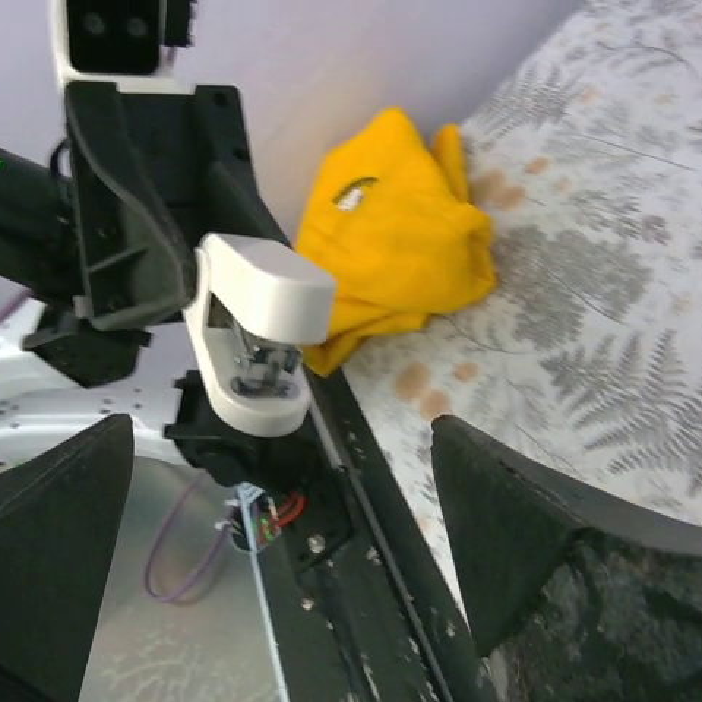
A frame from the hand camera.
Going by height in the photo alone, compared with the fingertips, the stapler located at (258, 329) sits higher.
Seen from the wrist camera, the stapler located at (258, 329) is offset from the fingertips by 6 mm to the left.
